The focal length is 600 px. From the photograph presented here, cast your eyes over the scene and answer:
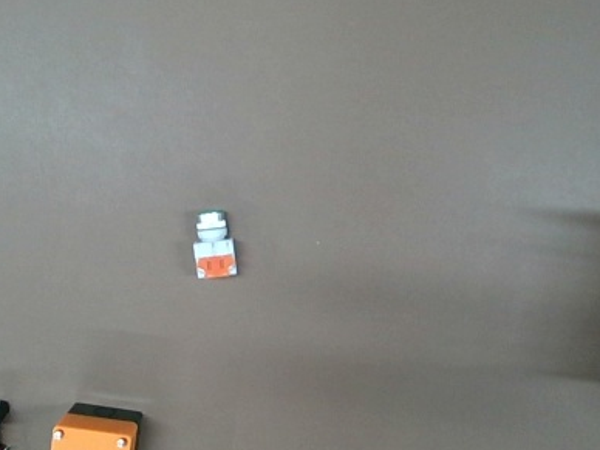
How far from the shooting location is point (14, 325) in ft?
1.88

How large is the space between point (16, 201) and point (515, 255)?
497 millimetres

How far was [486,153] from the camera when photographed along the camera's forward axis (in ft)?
1.99

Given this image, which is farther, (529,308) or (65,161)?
(529,308)

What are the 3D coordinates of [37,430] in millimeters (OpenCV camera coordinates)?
(-267, 209, 582)

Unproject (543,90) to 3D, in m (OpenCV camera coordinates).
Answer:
(0.238, -0.131, 0.608)

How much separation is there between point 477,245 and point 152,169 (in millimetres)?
330

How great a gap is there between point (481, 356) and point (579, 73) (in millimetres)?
296

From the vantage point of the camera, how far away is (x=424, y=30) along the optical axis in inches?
23.41

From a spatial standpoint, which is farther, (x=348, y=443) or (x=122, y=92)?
(x=348, y=443)

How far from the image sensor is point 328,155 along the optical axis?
59.3 cm

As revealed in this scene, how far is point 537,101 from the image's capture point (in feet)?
1.99

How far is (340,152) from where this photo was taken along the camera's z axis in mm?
594

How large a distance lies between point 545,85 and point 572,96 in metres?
0.03

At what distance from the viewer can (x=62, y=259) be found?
1.887ft

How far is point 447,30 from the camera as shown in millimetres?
596

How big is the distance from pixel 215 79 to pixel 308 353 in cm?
28.3

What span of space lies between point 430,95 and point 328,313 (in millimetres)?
235

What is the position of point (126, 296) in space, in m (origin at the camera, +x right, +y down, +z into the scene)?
(-0.172, 0.070, 0.582)

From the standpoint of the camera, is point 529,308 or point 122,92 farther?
point 529,308

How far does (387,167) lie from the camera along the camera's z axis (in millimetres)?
598
